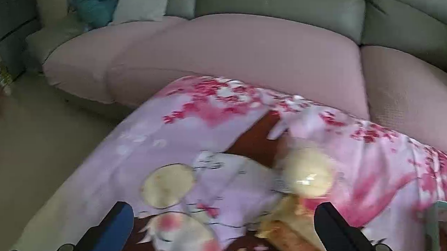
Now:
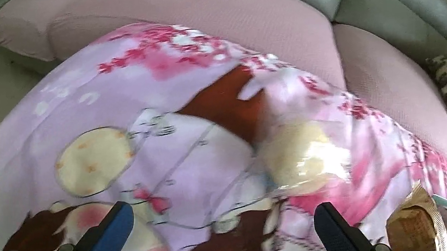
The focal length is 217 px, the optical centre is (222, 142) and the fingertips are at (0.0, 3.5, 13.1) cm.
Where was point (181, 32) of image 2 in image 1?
[223, 84]
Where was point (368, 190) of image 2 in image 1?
[373, 201]
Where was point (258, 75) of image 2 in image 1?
[285, 117]
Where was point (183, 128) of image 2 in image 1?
[228, 163]
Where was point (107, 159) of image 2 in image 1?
[178, 184]
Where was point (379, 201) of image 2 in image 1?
[384, 209]
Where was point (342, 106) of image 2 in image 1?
[354, 134]
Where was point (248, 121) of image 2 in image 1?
[274, 155]
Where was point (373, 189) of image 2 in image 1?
[378, 200]
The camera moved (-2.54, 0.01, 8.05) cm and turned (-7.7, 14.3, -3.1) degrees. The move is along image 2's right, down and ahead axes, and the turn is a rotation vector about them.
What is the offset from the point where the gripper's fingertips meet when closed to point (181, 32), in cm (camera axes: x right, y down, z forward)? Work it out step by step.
Match in image 1: (223, 84)
Lens distortion: too large to triangulate
Depth ≈ 28.8 cm
Right of the camera ≈ -6.1 cm
Down from the camera ≈ -16.3 cm
From the fingertips = (right, down, depth) - fingertips = (-6.1, -16.3, 28.8) - (0.0, 3.5, 13.1) = (-6.1, -19.8, 15.7) cm
Would the fingertips close on that exact spot? no
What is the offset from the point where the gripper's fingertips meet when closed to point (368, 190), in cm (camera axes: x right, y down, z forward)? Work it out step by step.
Match in image 1: (373, 201)
Lens distortion: too large to triangulate
Depth ≈ 18.2 cm
Right of the camera ≈ 14.9 cm
Down from the camera ≈ 4.9 cm
From the fingertips = (right, down, depth) - fingertips = (14.9, 4.9, 18.2) - (0.0, 3.5, 13.1) = (14.9, 1.4, 5.1) cm
Would the fingertips close on that exact spot? no
